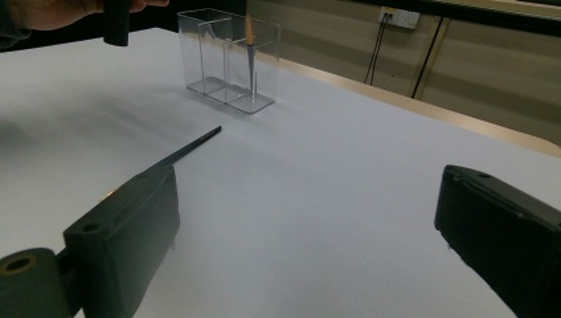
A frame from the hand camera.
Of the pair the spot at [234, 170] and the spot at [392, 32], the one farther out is the spot at [392, 32].
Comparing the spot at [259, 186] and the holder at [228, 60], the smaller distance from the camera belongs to the spot at [259, 186].
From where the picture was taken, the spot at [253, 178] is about 272 mm away.
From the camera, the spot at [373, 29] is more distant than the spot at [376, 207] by 1122 mm.
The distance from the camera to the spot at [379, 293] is 189 mm.
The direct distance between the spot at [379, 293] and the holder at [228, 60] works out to 288 mm.
